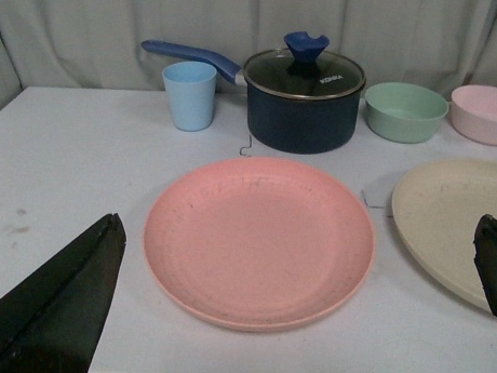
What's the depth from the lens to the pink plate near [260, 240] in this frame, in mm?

442 mm

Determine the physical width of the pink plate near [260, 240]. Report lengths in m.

0.218 m

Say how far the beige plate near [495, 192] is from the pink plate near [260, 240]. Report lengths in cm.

29.2 cm

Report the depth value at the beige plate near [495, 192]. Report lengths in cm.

51.1 cm

